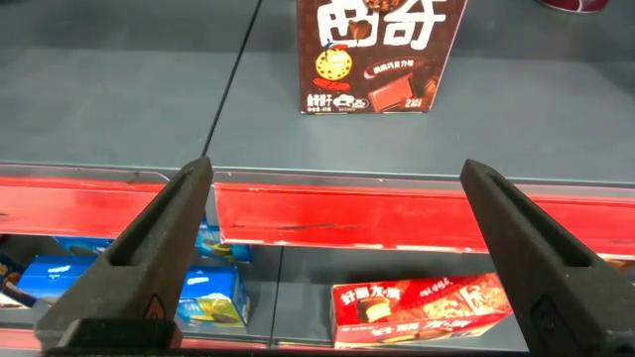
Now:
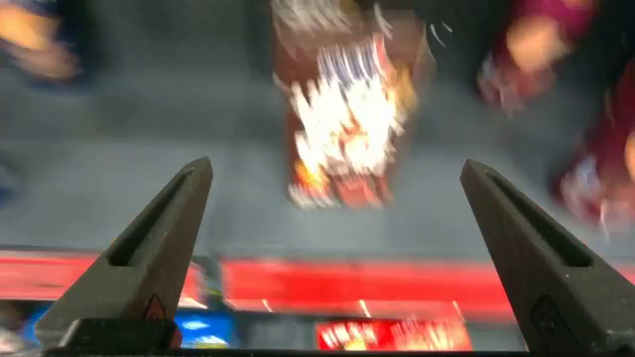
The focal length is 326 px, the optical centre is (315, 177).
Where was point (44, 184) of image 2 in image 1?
out of view
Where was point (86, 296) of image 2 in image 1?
on the gripper
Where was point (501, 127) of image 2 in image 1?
[572, 32]
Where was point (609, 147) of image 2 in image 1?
out of view
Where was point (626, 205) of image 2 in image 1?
out of view
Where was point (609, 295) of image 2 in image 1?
on the gripper
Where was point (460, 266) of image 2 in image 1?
[535, 187]
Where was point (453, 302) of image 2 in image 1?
hidden
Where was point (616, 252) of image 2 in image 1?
out of view
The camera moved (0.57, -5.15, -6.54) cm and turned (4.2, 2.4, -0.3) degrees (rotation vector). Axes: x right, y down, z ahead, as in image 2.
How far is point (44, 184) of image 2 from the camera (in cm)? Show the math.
Match in image 1: out of view, so can't triangulate
Depth by eye ≈ 31.3 cm
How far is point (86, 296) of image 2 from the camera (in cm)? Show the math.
Match in image 1: it moves with the camera, so can't triangulate
Depth by eye ≈ 6.5 cm
